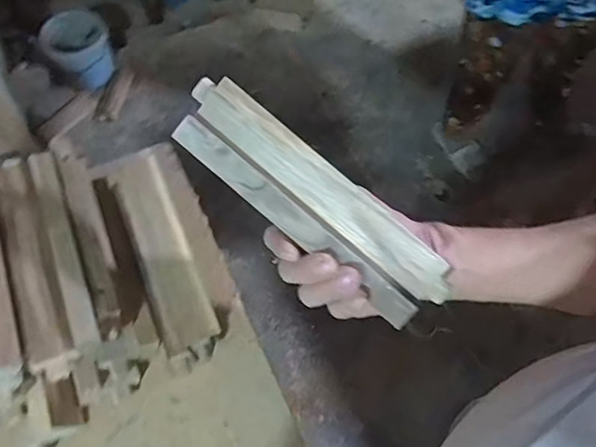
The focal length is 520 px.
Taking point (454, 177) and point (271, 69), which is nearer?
point (454, 177)

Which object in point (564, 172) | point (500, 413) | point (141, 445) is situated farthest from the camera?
point (564, 172)

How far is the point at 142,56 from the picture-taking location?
1.78 meters

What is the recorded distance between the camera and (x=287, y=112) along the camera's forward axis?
171.1 cm

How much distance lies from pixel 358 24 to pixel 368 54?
0.825 ft

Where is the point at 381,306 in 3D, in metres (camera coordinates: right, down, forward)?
(0.059, 0.059, 0.368)

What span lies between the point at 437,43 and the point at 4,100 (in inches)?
53.97

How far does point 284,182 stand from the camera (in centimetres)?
38.5

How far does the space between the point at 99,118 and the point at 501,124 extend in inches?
50.92

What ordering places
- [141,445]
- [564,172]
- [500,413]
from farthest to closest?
[564,172]
[141,445]
[500,413]

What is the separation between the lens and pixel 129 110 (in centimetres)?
171.9

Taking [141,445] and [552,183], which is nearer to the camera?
[141,445]

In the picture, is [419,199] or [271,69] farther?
[271,69]

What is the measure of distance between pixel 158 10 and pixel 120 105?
0.54 metres

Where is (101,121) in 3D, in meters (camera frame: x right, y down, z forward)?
(-0.641, -0.331, 1.693)

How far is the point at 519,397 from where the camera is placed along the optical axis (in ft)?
1.15

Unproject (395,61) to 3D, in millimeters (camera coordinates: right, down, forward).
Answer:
(340, -563, 1805)

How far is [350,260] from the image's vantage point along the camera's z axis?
36.9 cm

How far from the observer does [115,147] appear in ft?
5.22

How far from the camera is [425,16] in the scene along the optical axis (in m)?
2.09

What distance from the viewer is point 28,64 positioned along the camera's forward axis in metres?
1.64

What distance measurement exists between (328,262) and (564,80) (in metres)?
1.37

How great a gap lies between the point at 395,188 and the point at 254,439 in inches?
47.07
